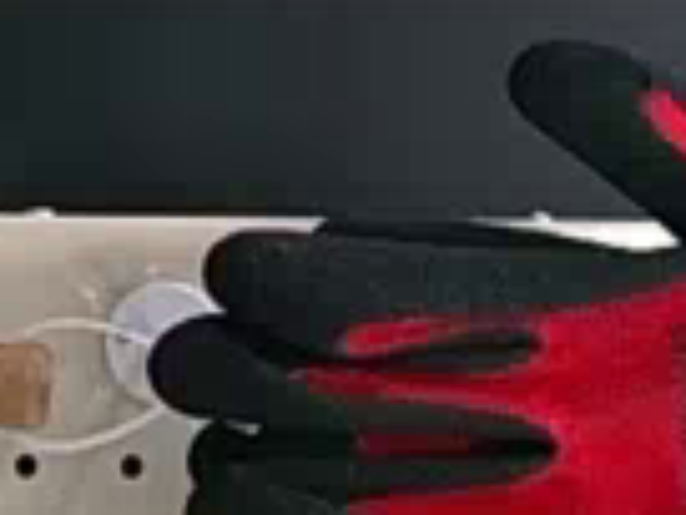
Estimate the distance that separates point column 663, row 108 and point column 572, row 32. Answer in cm. No need to be exact. Just the number.

15

How much more distant from the viewpoint is point column 572, row 32 than point column 663, row 108, in cm? No need to be exact. Just the number.

15

Measure how far point column 32, row 138 and point column 658, row 63 are from each other. Answer in cm. No need to be exact. Just the number.

21

